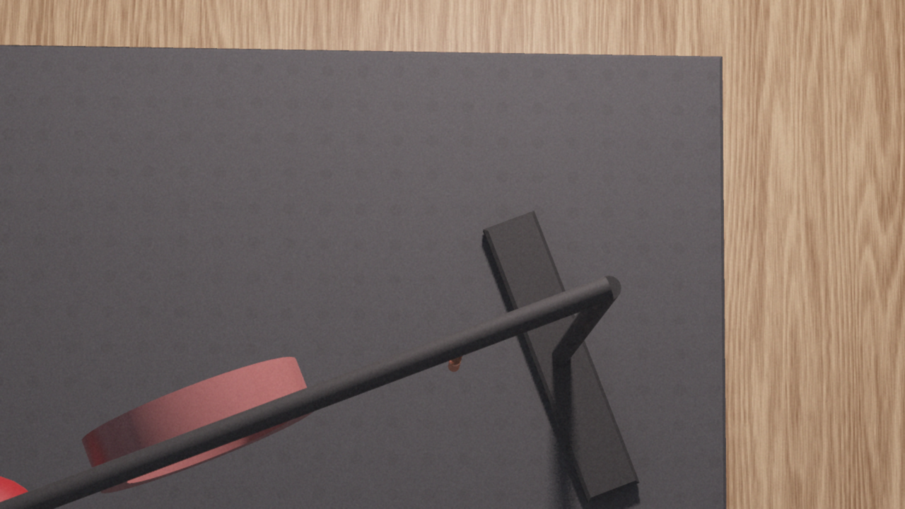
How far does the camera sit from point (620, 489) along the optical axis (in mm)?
1136

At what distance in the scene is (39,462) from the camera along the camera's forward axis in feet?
3.745

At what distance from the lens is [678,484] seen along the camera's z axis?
1.148 meters

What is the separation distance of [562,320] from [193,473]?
8.58 inches

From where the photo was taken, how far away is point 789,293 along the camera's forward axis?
5.871 feet

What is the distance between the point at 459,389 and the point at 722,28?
759 mm

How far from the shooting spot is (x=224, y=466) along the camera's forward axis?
1.144 meters

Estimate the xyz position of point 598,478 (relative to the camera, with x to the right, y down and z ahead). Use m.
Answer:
(0.079, 0.122, 1.135)

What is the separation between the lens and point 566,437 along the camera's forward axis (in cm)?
113.9

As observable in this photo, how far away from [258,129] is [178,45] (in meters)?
0.660

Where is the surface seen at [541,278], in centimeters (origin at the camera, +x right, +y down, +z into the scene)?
(4.9, 1.3, 115.1)

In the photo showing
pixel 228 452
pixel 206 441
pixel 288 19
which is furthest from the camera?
pixel 288 19

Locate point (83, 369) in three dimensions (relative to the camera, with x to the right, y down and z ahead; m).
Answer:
(-0.202, 0.063, 1.150)

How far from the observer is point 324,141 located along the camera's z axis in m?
1.172

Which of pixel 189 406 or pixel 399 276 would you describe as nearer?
pixel 189 406

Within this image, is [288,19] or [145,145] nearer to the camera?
[145,145]

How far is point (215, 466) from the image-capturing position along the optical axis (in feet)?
3.751

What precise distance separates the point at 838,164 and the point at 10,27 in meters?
0.724

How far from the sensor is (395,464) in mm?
1146

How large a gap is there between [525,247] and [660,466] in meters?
0.141

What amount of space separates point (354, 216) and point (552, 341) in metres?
0.130

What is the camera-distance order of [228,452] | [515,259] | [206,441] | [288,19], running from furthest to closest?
[288,19]
[515,259]
[228,452]
[206,441]
